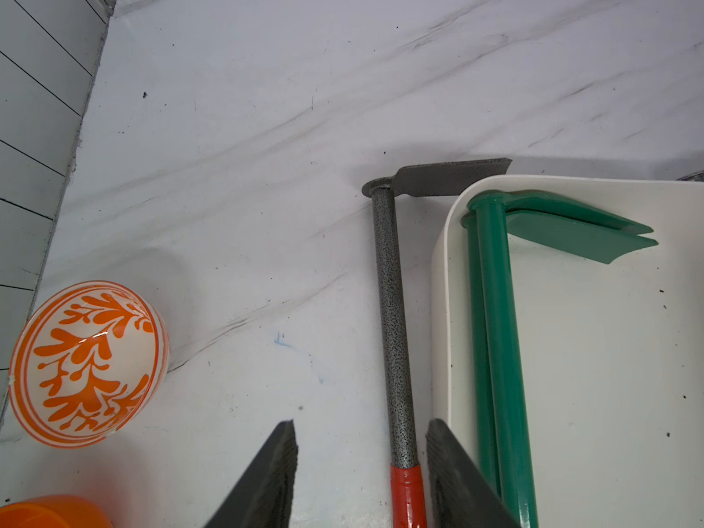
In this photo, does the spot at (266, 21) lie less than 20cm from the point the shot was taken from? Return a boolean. False
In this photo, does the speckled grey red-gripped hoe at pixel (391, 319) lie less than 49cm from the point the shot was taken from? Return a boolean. True
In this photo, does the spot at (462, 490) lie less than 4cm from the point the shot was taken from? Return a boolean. False
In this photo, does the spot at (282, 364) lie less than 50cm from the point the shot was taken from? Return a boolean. True
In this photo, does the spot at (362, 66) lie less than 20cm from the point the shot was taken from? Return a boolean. False
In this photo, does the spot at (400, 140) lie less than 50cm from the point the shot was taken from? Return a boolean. True
